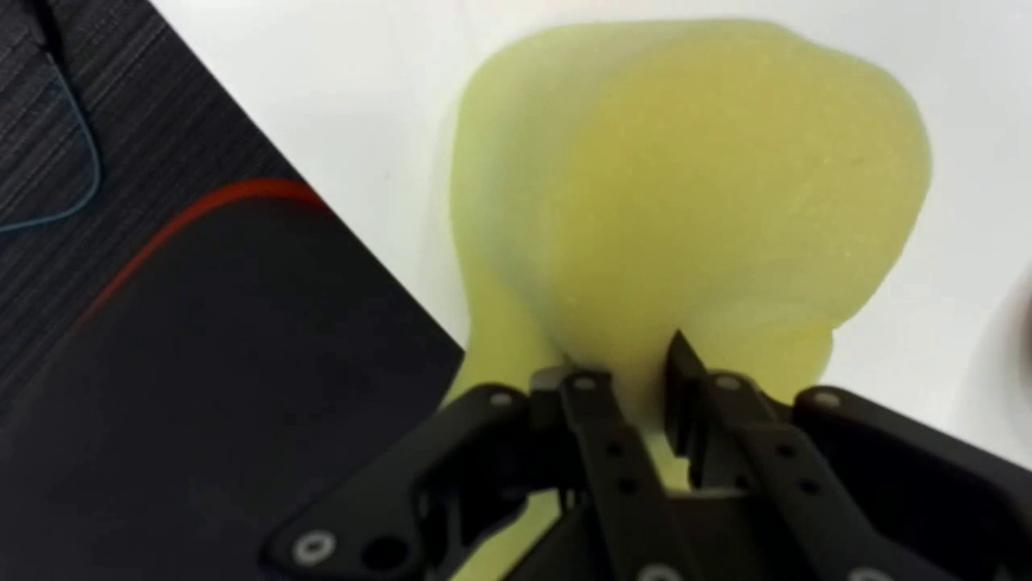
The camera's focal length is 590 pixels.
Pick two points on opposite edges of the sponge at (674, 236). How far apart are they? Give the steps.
Real span ≈ 12.5 cm
Opposite edges: (449, 147), (858, 309)
Span in the image = √((858 - 449)² + (309 - 147)²) = 440 px
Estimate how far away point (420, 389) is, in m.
0.565
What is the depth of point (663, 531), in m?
0.077
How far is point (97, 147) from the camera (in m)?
0.811
